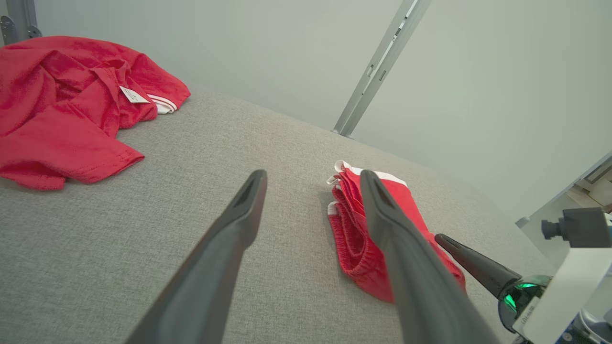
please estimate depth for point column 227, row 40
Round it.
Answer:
Around 27 inches
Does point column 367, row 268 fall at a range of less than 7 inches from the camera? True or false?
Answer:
False
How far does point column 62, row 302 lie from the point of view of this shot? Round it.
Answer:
Around 6 inches
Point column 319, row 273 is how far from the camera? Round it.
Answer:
Around 10 inches
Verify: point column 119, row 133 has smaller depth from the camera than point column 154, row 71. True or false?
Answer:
True
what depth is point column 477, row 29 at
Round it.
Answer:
Around 28 inches
